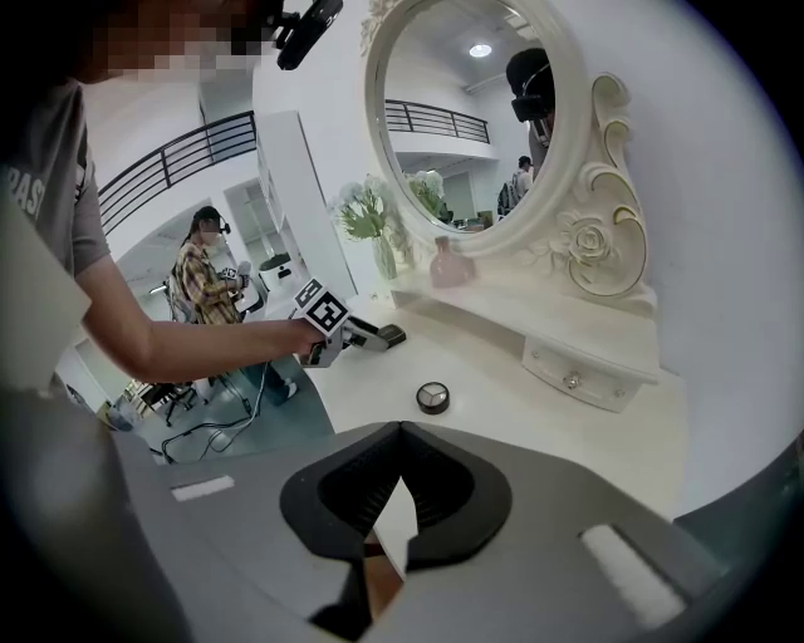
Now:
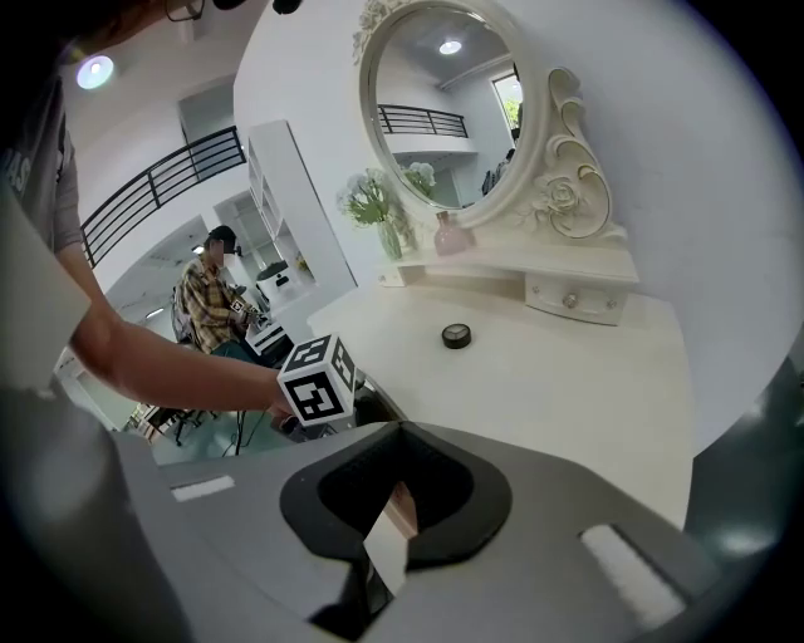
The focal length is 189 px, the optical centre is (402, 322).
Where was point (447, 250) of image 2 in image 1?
[443, 282]
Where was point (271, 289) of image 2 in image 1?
[273, 280]
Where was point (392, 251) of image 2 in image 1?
[386, 270]
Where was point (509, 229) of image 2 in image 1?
[518, 267]
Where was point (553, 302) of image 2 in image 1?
[553, 373]
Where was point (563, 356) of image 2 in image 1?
[547, 448]
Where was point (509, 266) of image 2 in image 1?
[508, 325]
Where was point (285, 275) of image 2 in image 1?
[288, 268]
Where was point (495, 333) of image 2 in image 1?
[480, 399]
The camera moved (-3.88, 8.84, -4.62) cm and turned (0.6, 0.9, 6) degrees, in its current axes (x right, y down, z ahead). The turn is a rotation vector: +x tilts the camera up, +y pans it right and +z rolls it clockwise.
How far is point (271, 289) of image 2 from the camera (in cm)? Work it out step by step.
Match in image 1: (273, 280)
Lens distortion: too large to triangulate
Depth ≈ 205.1 cm
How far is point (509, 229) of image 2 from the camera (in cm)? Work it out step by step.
Match in image 1: (518, 267)
Lens distortion: too large to triangulate
Depth ≈ 37.1 cm
